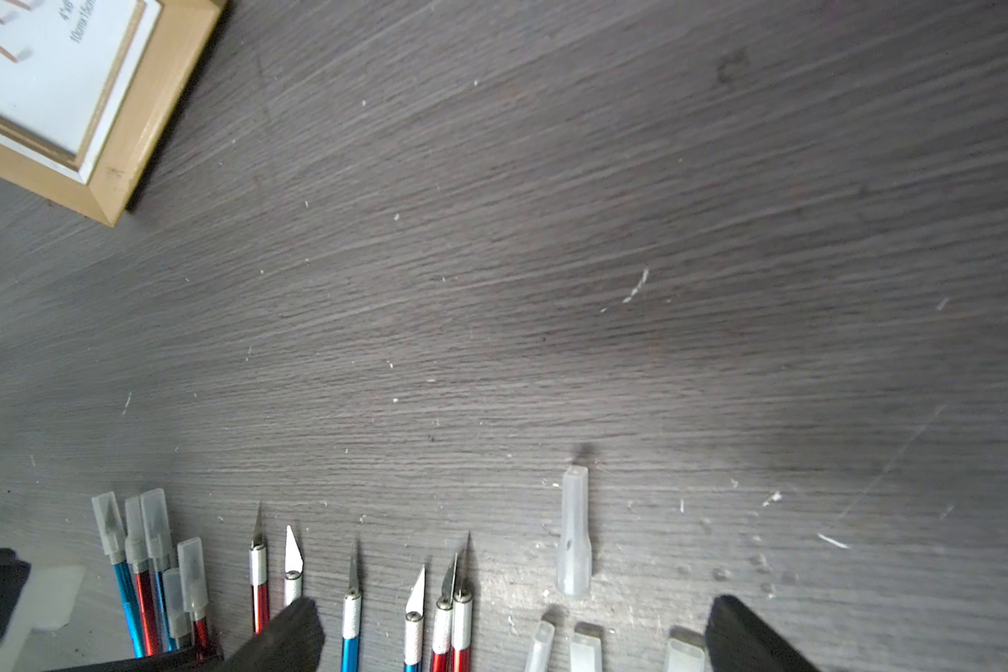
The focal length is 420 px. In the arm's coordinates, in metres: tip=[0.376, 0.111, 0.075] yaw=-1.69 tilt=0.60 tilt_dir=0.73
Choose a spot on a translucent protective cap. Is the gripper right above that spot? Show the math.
Translucent protective cap: pixel (573, 563)
Going straight down, the gripper lands at: (605, 515)
Offset right in the picture ≈ -0.007 m
Offset up in the picture ≈ -0.014 m
Picture right, in the arm's axes = (cos(yaw), sin(yaw)) = (cos(-1.69), sin(-1.69)) = (-0.119, -0.993)
Picture up, in the arm's axes = (-sin(yaw), cos(yaw)) = (0.993, -0.119)
Move = offset right × picture right + offset up × picture up = -0.007 × (-0.119, -0.993) + (-0.014) × (0.993, -0.119) = (-0.013, 0.009) m
Target = tip + move = (0.376, 0.111) + (-0.013, 0.009) = (0.363, 0.120) m
Length of the move = √((-0.013)² + 0.009²) = 0.016 m
Lined up (within 0.02 m)? 0.016 < 0.02, so yes
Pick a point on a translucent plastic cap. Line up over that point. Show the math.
Translucent plastic cap: pixel (191, 565)
Going straight down, the gripper lands at: (605, 515)
Offset right in the picture ≈ -0.265 m
Offset up in the picture ≈ -0.078 m
Picture right, in the arm's axes = (cos(yaw), sin(yaw)) = (cos(-1.69), sin(-1.69)) = (-0.119, -0.993)
Picture up, in the arm's axes = (-sin(yaw), cos(yaw)) = (0.993, -0.119)
Move = offset right × picture right + offset up × picture up = -0.265 × (-0.119, -0.993) + (-0.078) × (0.993, -0.119) = (-0.046, 0.272) m
Target = tip + move = (0.376, 0.111) + (-0.046, 0.272) = (0.330, 0.383) m
Length of the move = √((-0.046)² + 0.272²) = 0.276 m
Lined up before the move (within 0.02 m)? 0.276 ≥ 0.02, so no
